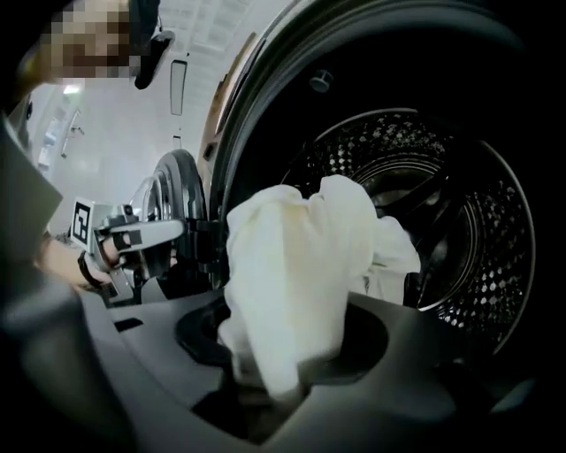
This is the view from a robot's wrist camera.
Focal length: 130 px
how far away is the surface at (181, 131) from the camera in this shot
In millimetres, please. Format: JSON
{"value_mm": 2589}
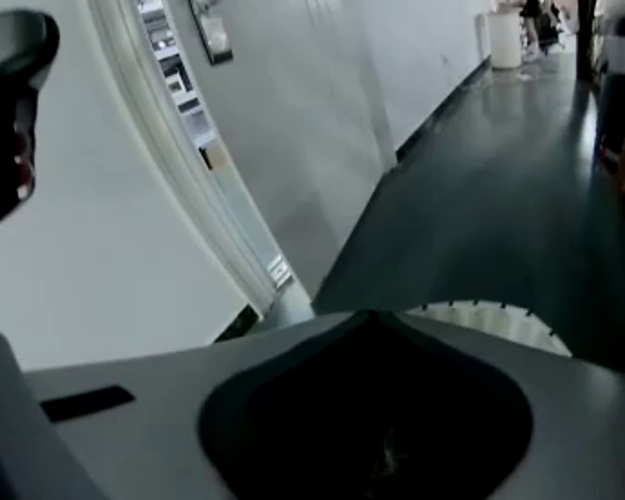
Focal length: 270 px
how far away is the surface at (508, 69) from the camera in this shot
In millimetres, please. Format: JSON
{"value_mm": 2267}
